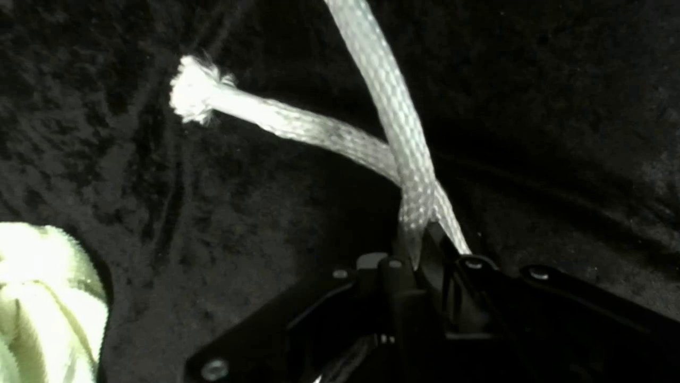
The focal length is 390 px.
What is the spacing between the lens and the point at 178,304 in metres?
0.195

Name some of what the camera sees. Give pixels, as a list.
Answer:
- white rope (396, 112)

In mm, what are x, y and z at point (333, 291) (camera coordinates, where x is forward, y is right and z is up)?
(111, -2, -28)

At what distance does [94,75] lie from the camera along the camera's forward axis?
0.575 feet

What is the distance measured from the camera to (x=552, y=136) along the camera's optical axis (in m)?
0.174

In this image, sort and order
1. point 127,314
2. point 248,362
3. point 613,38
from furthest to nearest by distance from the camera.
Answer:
point 127,314 > point 613,38 > point 248,362

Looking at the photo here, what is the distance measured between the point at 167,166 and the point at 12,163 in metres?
0.074

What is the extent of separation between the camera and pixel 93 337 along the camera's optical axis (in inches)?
7.64

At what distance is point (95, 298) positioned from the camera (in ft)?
0.612

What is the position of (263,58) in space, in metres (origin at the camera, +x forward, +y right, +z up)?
(0.172, -0.034, 0.060)

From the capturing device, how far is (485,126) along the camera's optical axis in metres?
0.175

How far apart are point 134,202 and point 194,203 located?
29 mm

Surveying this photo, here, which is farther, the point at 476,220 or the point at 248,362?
the point at 476,220

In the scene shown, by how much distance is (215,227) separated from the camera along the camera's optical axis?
0.187m

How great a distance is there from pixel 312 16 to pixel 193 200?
10.0 cm

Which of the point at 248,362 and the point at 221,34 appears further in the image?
the point at 221,34

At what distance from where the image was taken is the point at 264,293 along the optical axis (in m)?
0.193

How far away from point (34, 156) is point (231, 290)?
0.111 meters
